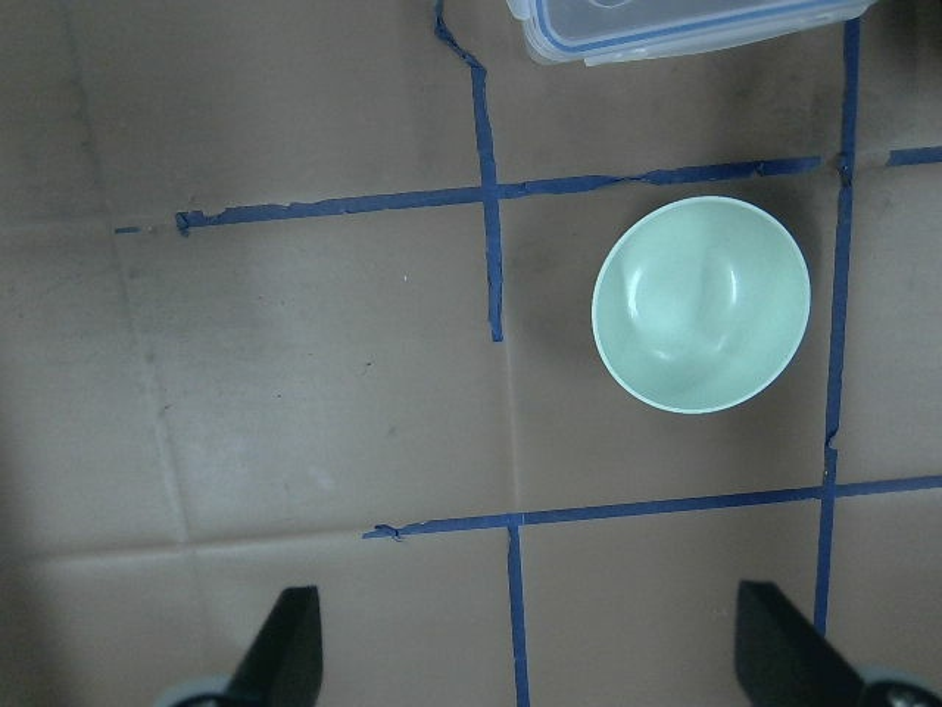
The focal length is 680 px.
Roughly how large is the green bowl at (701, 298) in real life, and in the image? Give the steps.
Physical size ≈ 13.5 cm
Edge pixels: (600, 355), (801, 254)
Size in the image = √((801 - 600)² + (355 - 254)²) = 225 px
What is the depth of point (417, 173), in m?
0.45
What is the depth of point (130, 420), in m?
0.48
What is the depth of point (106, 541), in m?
0.51
